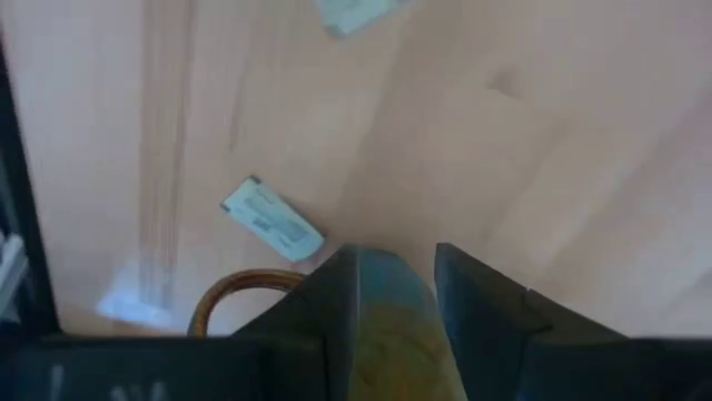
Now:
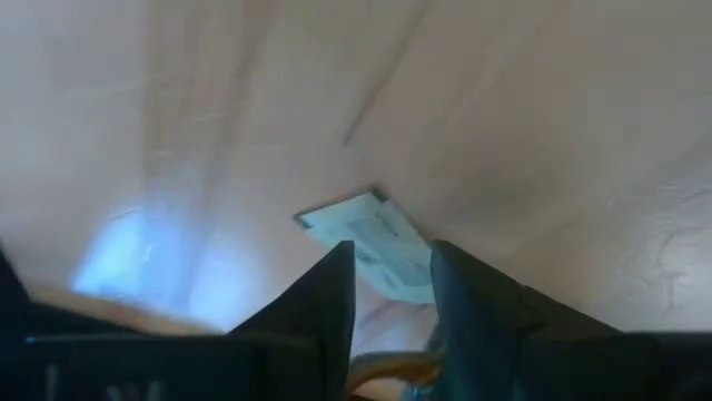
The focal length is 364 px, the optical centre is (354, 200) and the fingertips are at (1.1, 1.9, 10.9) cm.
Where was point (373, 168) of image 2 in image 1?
[250, 162]
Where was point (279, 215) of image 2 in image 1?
[210, 205]
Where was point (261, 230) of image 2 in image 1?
[204, 219]
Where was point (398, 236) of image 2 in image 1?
[273, 204]
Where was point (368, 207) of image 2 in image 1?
[252, 188]
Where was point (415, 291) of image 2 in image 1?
[300, 246]
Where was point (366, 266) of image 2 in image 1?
[267, 233]
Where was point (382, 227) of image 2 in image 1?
[263, 200]
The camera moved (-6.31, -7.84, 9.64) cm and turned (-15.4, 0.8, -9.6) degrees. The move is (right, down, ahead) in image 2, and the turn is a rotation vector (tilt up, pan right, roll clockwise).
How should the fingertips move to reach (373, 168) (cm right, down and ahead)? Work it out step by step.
Same point in image 1: (250, 162)
Lens distortion: small
Corrected for the turn = (250, 162) rotated by (15.4, -0.8, 9.6) degrees = (254, 38)
Disparity in y = 38 - 168 = -130 px
Pixels from centre = 38 - 200 = -162 px
Depth = (focal length * move down - pixels from centre * move ahead) / disparity = (364 * (-7.84) - (-162) * 9.64) / (-130) = (-2853.76 - (-1561.68)) / (-130) = -1292.08 / (-130) = 9.9 cm
Right of the camera = (x - centre x) * depth / focal length = (373 - 354) * 9.9 / 364 = 0.5 cm
Down from the camera = (y - centre y) * depth / focal length = (168 - 200) * 9.9 / 364 = -0.9 cm
From the fingertips = (right, down, depth) - fingertips = (0.5, -0.9, 9.9) - (1.1, 1.9, 10.9) = (-0.6, -2.8, -1.0) cm
Would closing now pinch that exact spot? no
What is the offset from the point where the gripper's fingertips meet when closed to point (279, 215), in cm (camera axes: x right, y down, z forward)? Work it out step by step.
Same point in image 1: (210, 205)
Lens distortion: small
Corrected for the turn = (210, 205) rotated by (15.4, -0.8, 9.6) degrees = (207, 79)
Disparity in y = 79 - 215 = -136 px
Pixels from centre = 79 - 200 = -121 px
Depth = (focal length * move down - pixels from centre * move ahead) / disparity = (364 * (-7.84) - (-121) * 9.64) / (-136) = (-2853.76 - (-1166.44)) / (-136) = -1687.32 / (-136) = 12.4 cm
Right of the camera = (x - centre x) * depth / focal length = (279 - 354) * 12.4 / 364 = -2.6 cm
Down from the camera = (y - centre y) * depth / focal length = (215 - 200) * 12.4 / 364 = 0.5 cm
From the fingertips = (right, down, depth) - fingertips = (-2.6, 0.5, 12.4) - (1.1, 1.9, 10.9) = (-3.7, -1.4, 1.5) cm
Would closing now pinch that exact spot? no
